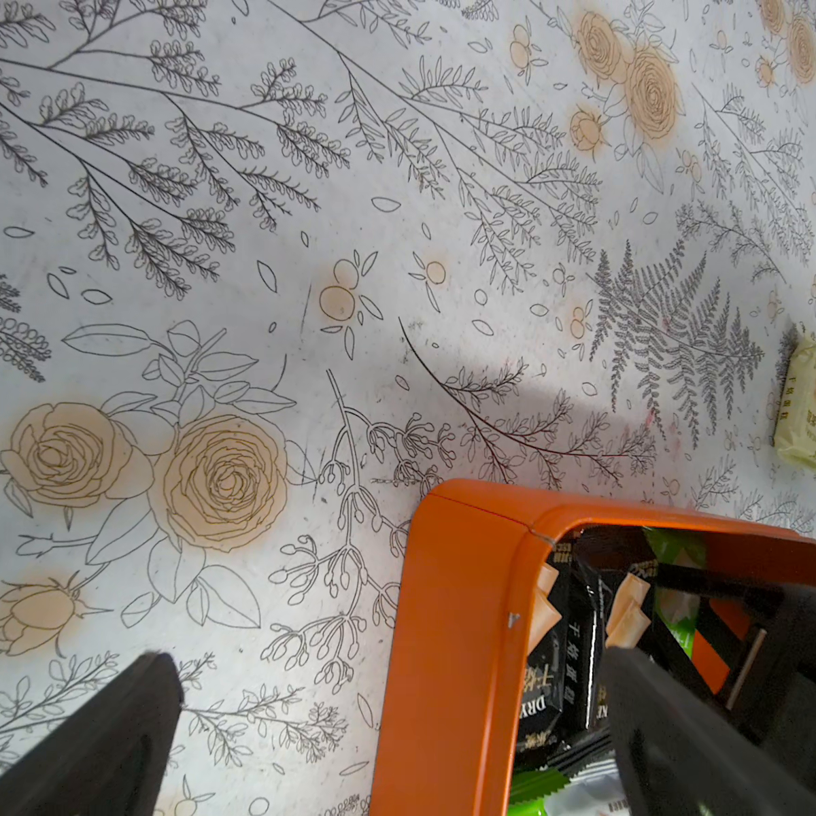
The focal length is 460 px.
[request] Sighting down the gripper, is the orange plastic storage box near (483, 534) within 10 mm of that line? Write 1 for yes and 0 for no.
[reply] 0
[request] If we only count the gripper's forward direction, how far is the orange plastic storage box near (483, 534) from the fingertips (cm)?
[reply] 4.2
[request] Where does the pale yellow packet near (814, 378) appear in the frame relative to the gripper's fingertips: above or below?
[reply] above
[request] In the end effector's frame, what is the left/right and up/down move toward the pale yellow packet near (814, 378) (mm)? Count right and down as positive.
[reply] (+274, +25)
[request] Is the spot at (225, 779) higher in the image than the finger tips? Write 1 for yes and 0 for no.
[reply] 0
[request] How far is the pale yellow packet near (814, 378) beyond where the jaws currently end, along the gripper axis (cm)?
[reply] 20.1
